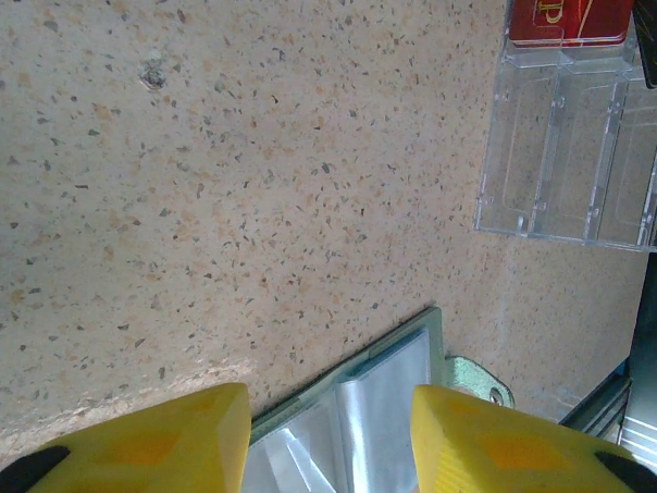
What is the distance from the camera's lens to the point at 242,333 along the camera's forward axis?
15.9 cm

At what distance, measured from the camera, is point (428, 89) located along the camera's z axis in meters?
0.206

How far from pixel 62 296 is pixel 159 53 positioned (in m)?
0.075

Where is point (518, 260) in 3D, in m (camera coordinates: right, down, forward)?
(0.137, 0.010, 0.305)

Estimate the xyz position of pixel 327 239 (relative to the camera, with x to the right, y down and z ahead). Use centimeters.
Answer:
(0.0, -0.3, 18.0)

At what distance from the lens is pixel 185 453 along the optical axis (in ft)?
0.202

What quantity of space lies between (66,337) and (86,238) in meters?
0.029

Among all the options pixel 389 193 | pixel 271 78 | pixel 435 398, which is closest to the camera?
pixel 435 398

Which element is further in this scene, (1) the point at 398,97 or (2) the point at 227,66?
(1) the point at 398,97

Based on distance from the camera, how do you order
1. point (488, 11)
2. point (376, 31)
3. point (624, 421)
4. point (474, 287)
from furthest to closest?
point (624, 421) > point (474, 287) > point (488, 11) > point (376, 31)

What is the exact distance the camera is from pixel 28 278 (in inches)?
4.37

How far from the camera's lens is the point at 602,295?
0.458 meters

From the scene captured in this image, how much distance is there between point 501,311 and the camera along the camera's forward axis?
302 millimetres

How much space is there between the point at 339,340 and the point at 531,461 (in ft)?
0.438

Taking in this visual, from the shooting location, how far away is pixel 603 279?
45.1cm

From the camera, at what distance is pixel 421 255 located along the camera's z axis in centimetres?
22.6

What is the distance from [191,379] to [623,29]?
26.0 centimetres

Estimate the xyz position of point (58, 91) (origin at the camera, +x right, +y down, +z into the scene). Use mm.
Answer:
(-70, -40, 108)

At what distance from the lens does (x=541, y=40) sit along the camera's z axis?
238 mm

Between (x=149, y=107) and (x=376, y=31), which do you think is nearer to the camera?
(x=149, y=107)

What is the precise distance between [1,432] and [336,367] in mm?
124

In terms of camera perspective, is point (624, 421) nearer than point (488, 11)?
No

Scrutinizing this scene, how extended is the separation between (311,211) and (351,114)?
0.145 feet
